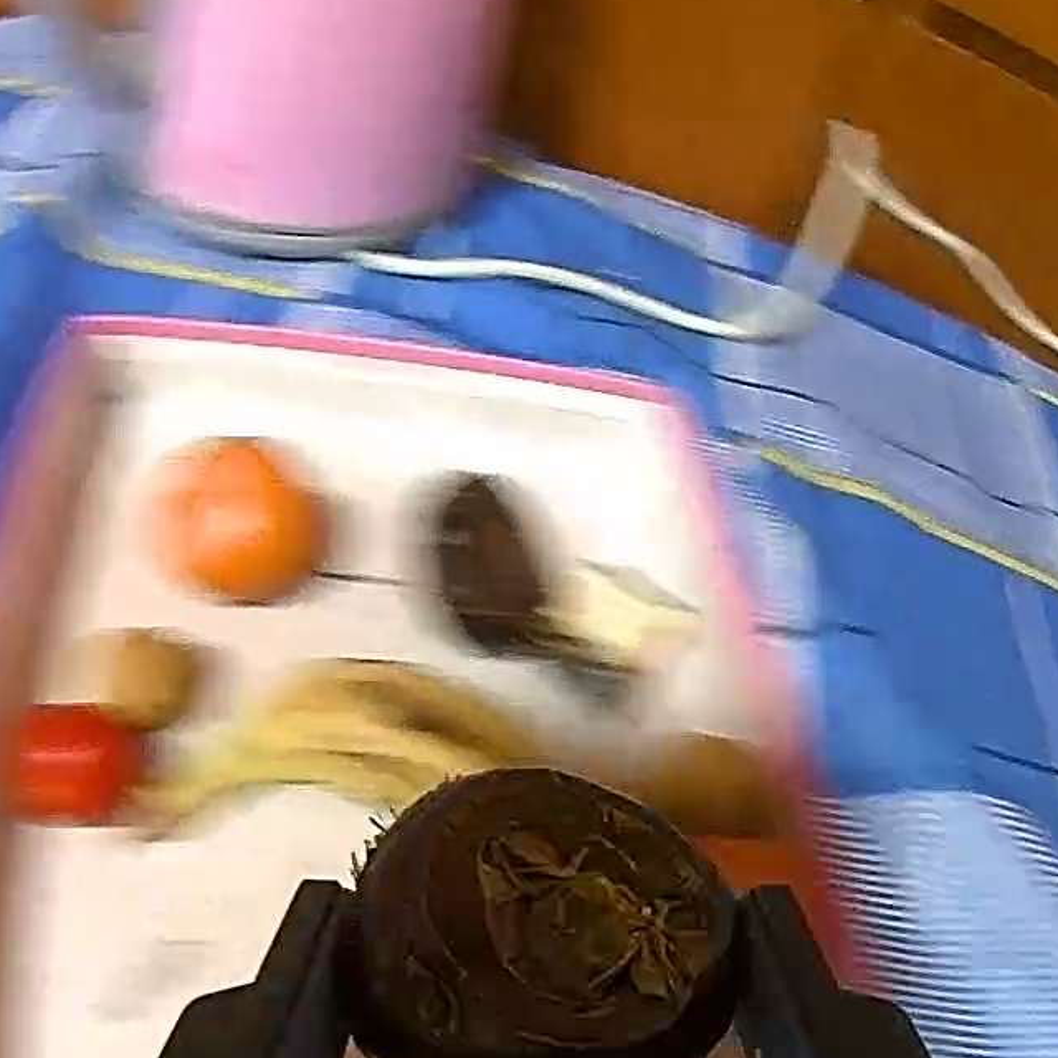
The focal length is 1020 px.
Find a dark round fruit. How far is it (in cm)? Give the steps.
Location: (534, 944)
Endpoints: (350, 900), (732, 1009)
Size in pixels = sqrt((732 - 350)^2 + (1009 - 900)^2) = 397 px
Actual size ≈ 4.4 cm
Depth = focal length * actual size / size in pixels = 1020 * 4.4 / 397 = 11.3 cm
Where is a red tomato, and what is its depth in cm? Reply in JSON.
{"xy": [75, 757], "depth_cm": 19.1}
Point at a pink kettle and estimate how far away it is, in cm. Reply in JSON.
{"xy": [305, 71], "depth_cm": 31.2}
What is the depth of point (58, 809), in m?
0.191
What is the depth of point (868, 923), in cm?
24.6
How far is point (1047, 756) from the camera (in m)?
0.321
